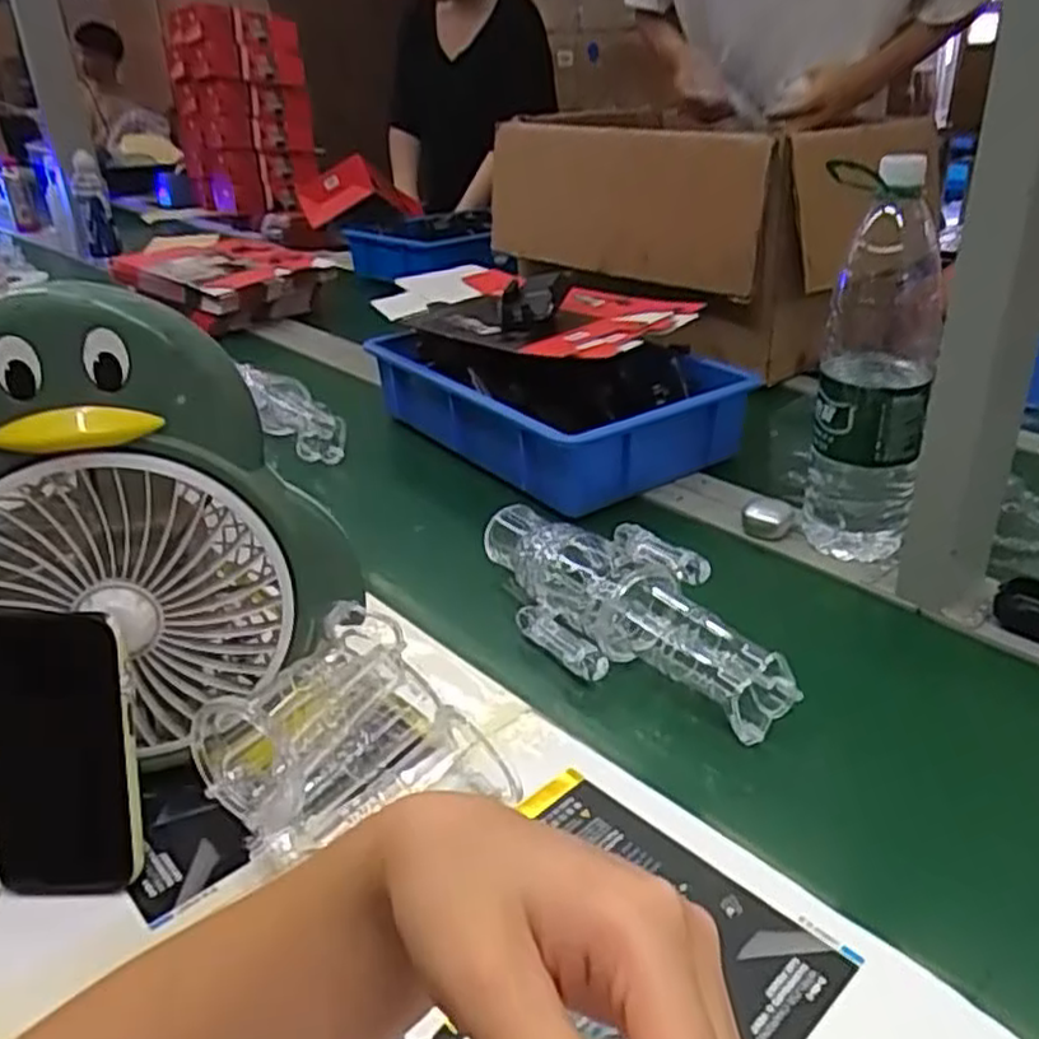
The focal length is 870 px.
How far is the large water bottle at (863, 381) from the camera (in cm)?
71.6
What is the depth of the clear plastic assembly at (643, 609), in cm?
65.6
